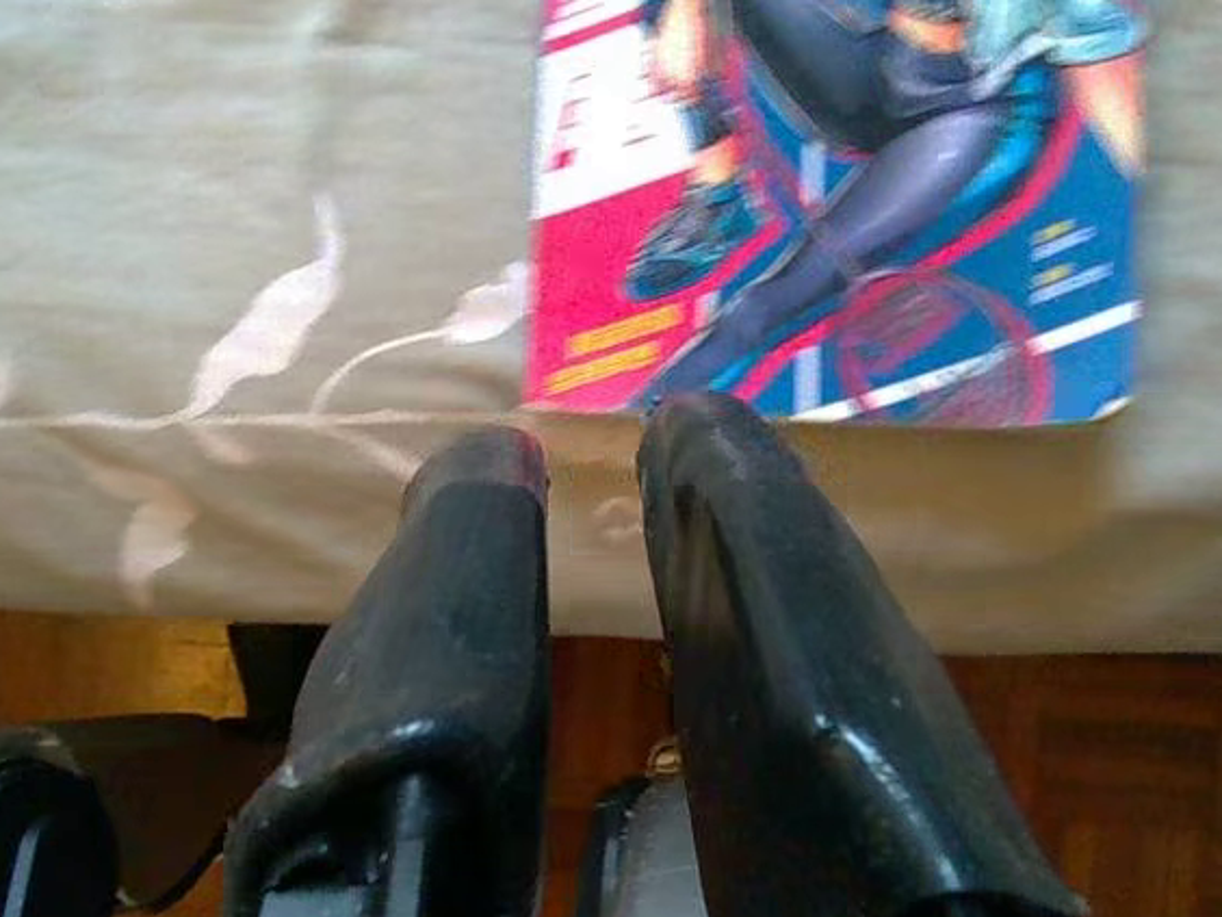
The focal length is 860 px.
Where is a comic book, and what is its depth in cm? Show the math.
Pixel: (833, 211)
Opposite edges: (534, 201), (1131, 215)
Apparent span = sqrt((1131 - 534)^2 + (215 - 201)^2) = 597 px
Real span ≈ 14.8 cm
Distance = focal length * real span / apparent span = 860 * 14.8 / 597 = 21.3 cm
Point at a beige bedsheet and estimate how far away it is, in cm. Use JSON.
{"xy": [206, 239], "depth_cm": 24.2}
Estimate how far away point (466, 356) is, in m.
0.236
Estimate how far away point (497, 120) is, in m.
0.229
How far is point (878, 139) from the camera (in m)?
0.210
